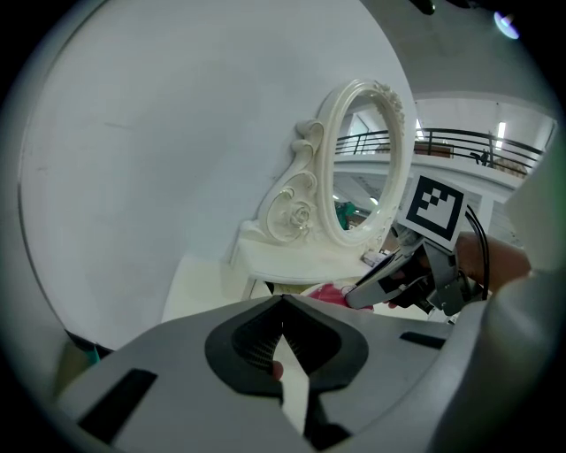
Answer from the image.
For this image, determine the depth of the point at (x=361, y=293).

5.4 inches

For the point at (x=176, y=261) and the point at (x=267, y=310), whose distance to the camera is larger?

the point at (x=176, y=261)

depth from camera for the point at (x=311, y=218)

14.5 inches

